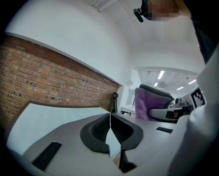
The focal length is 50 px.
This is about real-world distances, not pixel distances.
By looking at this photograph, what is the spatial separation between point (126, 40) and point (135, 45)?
0.43 m

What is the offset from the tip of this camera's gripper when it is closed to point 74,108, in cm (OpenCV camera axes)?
(-52.5, 25.1, 52.9)

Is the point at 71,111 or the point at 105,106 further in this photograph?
the point at 105,106

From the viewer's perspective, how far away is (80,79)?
753 millimetres

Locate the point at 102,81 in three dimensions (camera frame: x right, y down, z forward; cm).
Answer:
(-17.4, -12.4, 111.8)

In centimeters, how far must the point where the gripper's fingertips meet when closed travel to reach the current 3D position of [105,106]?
126.9

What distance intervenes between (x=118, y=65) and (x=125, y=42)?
112.5 centimetres

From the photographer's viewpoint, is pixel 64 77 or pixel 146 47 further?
pixel 146 47

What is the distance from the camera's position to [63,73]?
54.6 cm

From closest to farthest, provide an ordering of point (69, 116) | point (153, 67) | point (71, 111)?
1. point (69, 116)
2. point (71, 111)
3. point (153, 67)

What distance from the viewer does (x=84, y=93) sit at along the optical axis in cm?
83.1

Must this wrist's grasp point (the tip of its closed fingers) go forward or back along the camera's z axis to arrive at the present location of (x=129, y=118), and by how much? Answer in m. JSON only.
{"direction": "back", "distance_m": 0.026}

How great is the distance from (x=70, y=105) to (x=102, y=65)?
85.2 cm

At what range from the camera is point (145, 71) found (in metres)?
2.97

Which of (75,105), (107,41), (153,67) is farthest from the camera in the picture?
(153,67)

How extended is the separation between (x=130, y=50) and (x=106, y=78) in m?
1.66

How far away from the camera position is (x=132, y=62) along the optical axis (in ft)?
5.31

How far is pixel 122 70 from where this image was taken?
56.62 inches

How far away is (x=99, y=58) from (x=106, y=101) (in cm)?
98.1

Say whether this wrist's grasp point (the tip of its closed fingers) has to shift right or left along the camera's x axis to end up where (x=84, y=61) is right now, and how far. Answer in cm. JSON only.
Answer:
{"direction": "left", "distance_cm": 36.4}

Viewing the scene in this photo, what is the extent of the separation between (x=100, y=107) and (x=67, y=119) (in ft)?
2.28

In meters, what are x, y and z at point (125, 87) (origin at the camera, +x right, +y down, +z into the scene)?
(0.480, -0.005, 1.606)

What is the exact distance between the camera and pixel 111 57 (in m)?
1.03

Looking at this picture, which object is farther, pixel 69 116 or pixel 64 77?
pixel 64 77

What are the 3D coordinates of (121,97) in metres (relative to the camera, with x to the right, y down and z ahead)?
(0.339, 0.295, 1.511)

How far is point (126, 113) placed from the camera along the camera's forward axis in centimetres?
145.6

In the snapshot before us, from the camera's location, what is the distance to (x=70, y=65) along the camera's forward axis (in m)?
0.60
